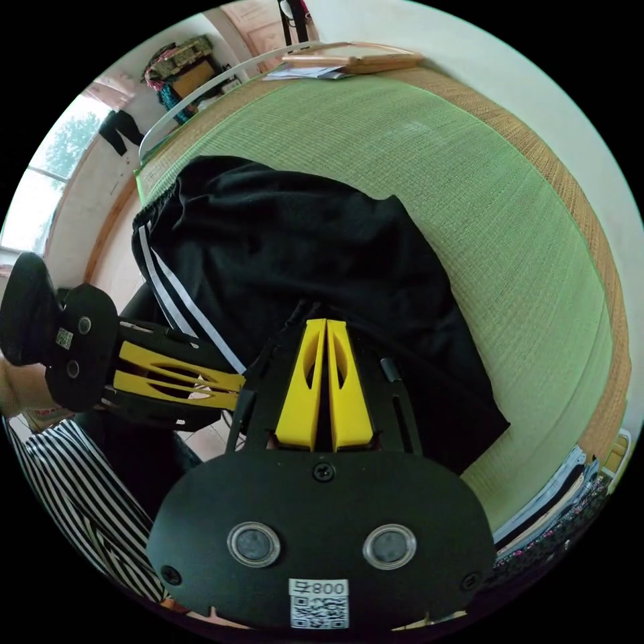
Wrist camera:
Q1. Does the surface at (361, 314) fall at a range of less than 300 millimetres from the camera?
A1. yes

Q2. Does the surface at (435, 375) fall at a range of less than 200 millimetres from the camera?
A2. yes

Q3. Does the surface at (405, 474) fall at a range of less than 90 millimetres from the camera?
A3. yes

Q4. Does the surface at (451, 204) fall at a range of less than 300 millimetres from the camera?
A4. yes

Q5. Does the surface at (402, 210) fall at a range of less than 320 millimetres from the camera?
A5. yes

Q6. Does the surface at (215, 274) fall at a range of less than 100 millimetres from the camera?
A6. no

